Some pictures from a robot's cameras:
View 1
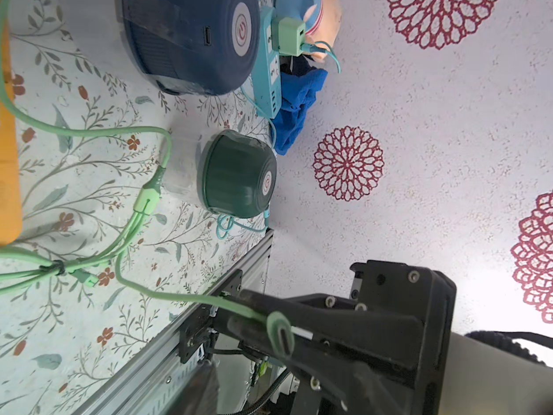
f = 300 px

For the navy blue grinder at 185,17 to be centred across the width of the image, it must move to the right.
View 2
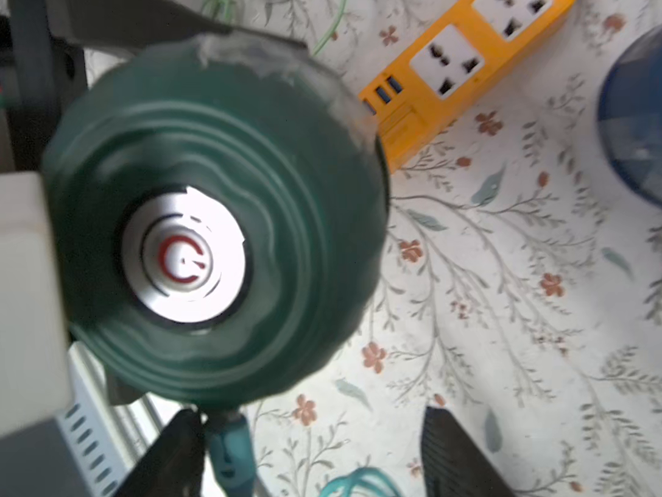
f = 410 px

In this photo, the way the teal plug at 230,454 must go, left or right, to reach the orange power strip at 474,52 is right.
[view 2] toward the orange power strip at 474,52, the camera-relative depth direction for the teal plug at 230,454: farther
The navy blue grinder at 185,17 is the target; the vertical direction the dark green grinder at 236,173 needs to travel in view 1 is up.
